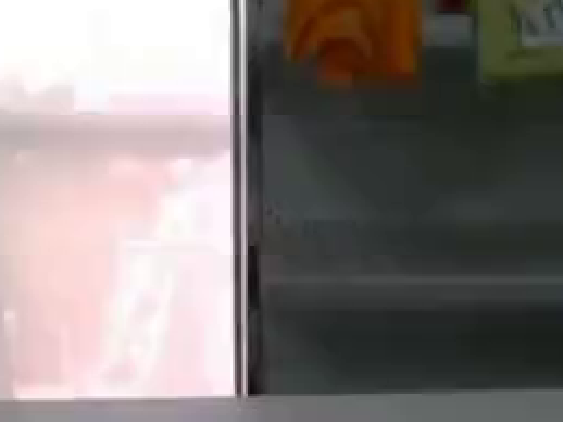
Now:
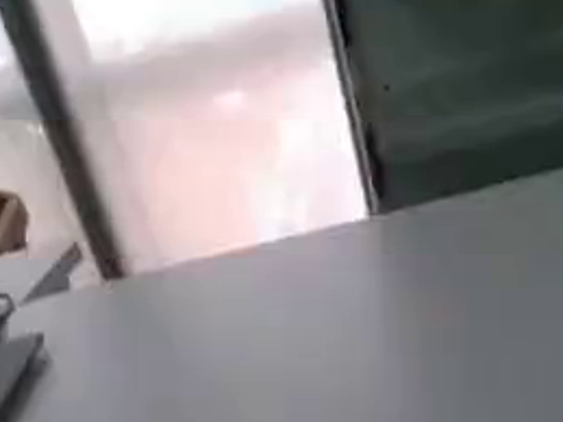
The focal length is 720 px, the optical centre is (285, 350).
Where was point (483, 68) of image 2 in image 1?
[374, 223]
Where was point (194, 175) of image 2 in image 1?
[58, 248]
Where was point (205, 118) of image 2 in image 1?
[84, 194]
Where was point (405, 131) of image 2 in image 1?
[289, 272]
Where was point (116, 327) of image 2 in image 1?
out of view
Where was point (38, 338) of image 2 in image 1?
out of view
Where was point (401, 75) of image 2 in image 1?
[294, 208]
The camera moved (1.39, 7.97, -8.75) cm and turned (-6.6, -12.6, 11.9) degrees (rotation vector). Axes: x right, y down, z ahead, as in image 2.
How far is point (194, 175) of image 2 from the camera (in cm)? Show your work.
In image 1: (58, 248)
Lens distortion: small
Corrected for the turn = (58, 248) rotated by (6.6, 12.6, -11.9) degrees = (196, 201)
Parallax in y = 201 − 175 = 26 px
Pixels from centre = 201 − 350 = -149 px
Depth = (focal length × move down − pixels from centre × move ahead) / parallax = (720 × 7.97 − (-149) × (-8.75)) / 26 = (5738.4 − 1303.75) / 26 = 4434.65 / 26 = 170.6 cm
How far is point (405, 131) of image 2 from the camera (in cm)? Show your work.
In image 1: (289, 272)
Lens distortion: small
Corrected for the turn = (289, 272) rotated by (6.6, 12.6, -11.9) degrees = (425, 168)
Parallax in y = 168 − 131 = 37 px
Pixels from centre = 168 − 350 = -182 px
Depth = (focal length × move down − pixels from centre × move ahead) / parallax = (720 × 7.97 − (-182) × (-8.75)) / 37 = (5738.4 − 1592.5) / 37 = 4145.9 / 37 = 112.1 cm
